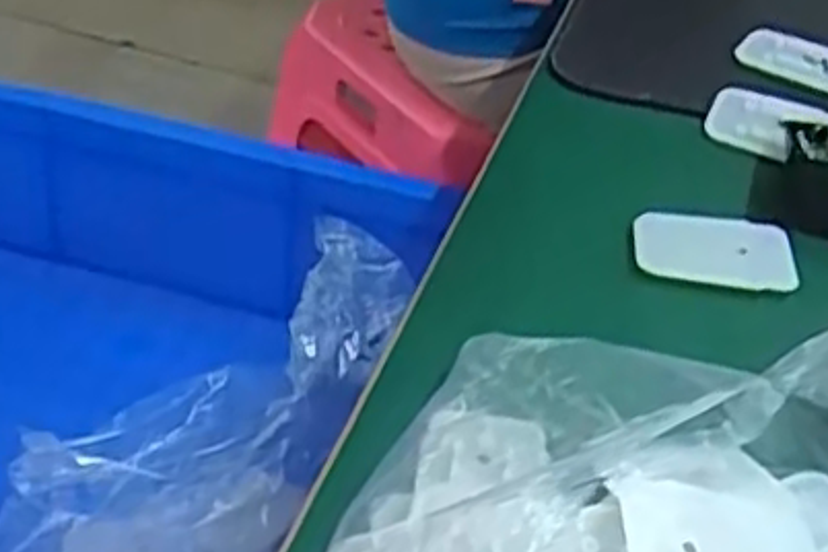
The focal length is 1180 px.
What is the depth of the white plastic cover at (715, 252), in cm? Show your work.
Endpoints: (632, 245), (794, 259)
Actual span ≈ 7.3 cm
Span in the image = √((794 - 632)² + (259 - 245)²) = 163 px
Depth = focal length × actual span / span in the image = 1180 × 7.3 / 163 = 52.8 cm
